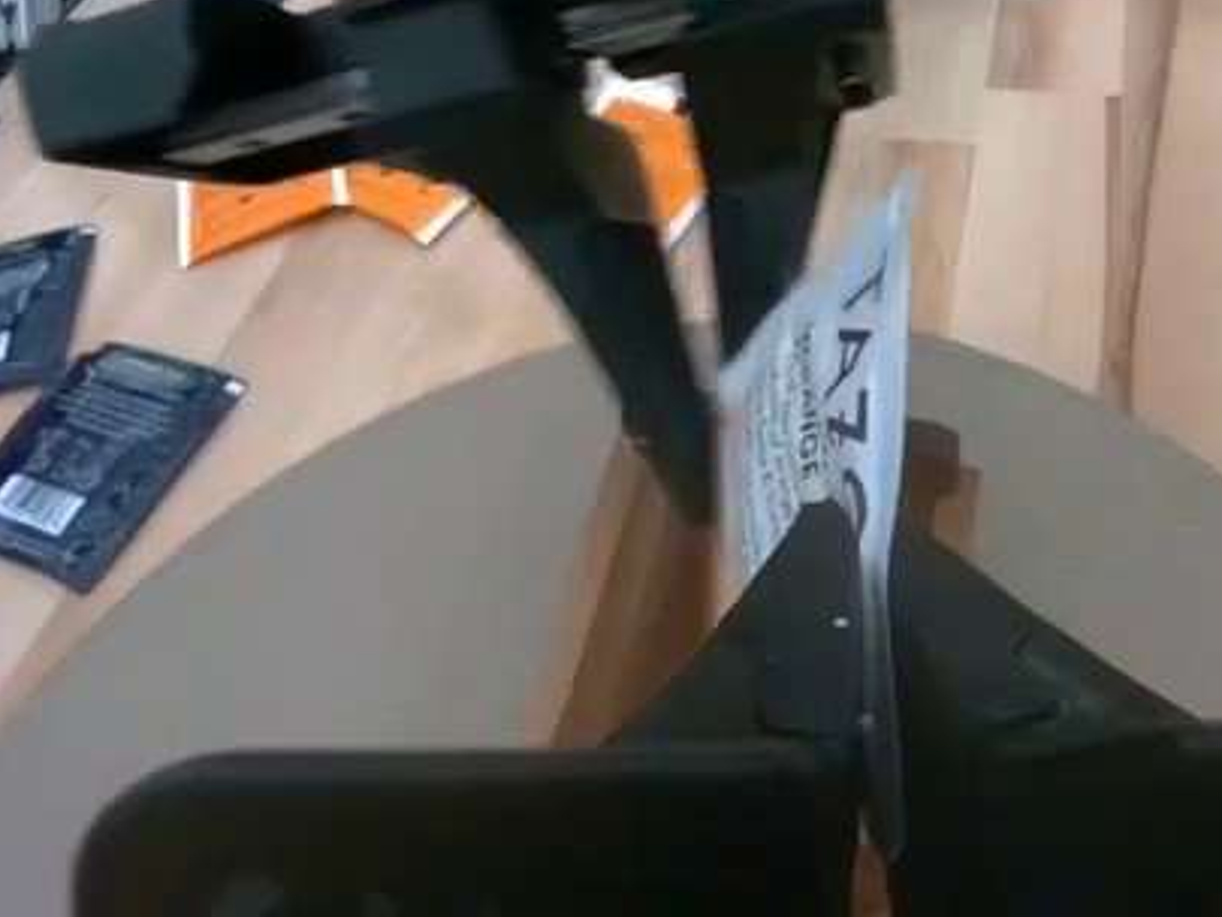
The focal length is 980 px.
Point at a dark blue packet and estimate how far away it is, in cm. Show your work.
Position in the image: (64, 490)
Endpoints: (12, 557), (166, 356)
Apparent size = √((166 - 12)² + (557 - 356)²) = 253 px
Real size ≈ 7.3 cm
Depth = focal length × real size / apparent size = 980 × 7.3 / 253 = 28.3 cm
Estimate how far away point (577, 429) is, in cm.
28.4
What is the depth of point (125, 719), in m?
0.25
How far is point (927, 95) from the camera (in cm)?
35.1
